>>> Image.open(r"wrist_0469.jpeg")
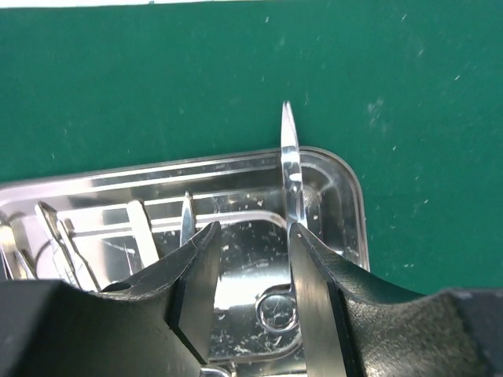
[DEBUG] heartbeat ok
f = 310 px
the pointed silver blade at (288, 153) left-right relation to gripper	right
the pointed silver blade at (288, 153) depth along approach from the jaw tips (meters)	0.049
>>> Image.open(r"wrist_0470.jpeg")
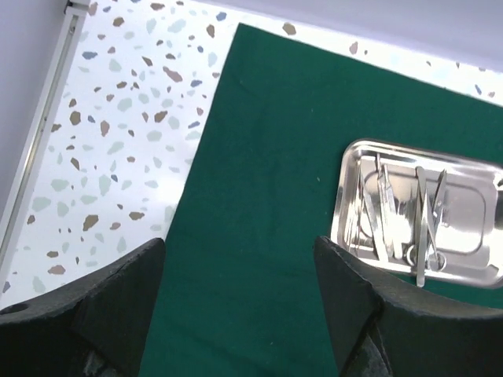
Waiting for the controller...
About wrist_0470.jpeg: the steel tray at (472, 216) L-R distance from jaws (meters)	0.301 right
